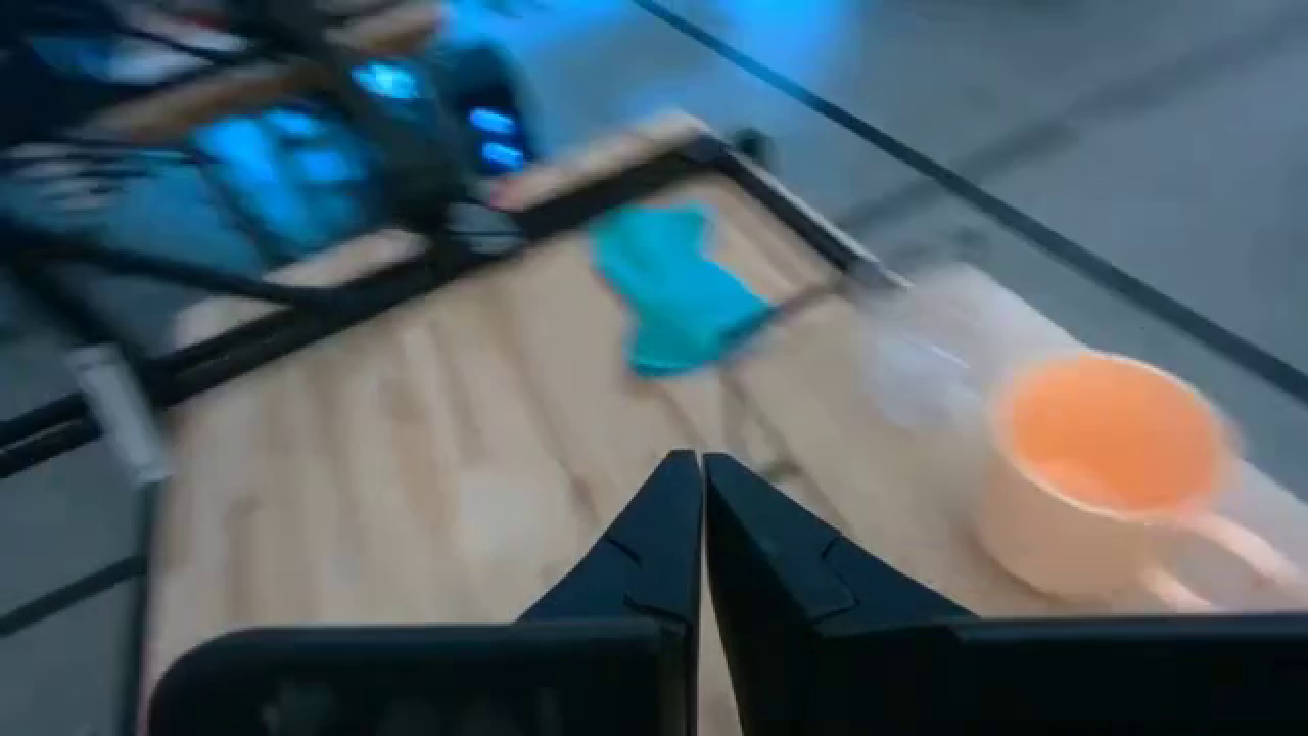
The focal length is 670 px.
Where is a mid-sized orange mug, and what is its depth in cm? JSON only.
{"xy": [1114, 440], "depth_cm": 30.4}
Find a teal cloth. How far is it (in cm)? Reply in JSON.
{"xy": [691, 305], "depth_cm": 67.5}
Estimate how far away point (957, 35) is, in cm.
281.1
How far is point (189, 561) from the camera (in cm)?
60.4
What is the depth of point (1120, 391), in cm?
29.7
